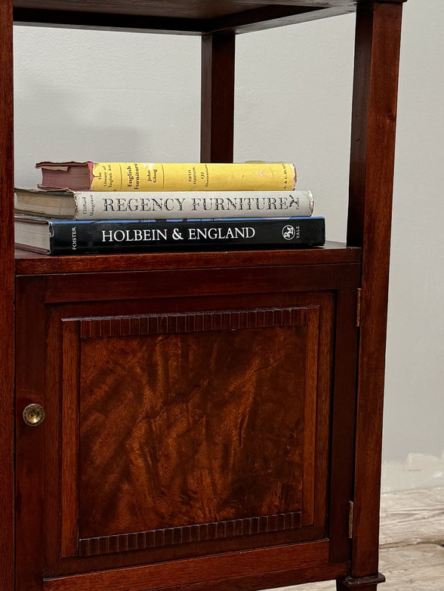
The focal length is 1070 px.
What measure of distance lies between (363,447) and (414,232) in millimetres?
1175

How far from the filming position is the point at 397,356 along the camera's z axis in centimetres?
271

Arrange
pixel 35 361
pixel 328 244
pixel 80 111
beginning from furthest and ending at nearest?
pixel 80 111 > pixel 328 244 > pixel 35 361

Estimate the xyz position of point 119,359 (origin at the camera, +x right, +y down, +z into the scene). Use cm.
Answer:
(-14, 9, 143)

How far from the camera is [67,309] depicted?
139 centimetres

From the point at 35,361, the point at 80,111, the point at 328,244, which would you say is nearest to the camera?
the point at 35,361

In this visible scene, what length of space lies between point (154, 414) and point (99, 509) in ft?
0.49

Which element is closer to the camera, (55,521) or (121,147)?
(55,521)

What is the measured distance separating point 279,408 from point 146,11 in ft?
2.29

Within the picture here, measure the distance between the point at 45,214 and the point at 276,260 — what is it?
0.33m

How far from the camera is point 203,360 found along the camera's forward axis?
148 centimetres

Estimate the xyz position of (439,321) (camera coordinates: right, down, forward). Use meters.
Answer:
(0.55, 0.07, 2.76)

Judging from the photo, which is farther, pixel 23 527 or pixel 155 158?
pixel 155 158

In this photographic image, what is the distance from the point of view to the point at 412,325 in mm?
2719

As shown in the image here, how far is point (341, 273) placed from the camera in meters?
1.57

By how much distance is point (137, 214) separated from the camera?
142 centimetres

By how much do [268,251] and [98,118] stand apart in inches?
36.3

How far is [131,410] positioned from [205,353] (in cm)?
13

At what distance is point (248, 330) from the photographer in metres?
1.51

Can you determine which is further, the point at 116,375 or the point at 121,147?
the point at 121,147

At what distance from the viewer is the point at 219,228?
148cm

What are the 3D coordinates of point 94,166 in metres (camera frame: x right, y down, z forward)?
(-0.17, -0.17, 1.42)

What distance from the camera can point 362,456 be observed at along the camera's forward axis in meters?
1.62
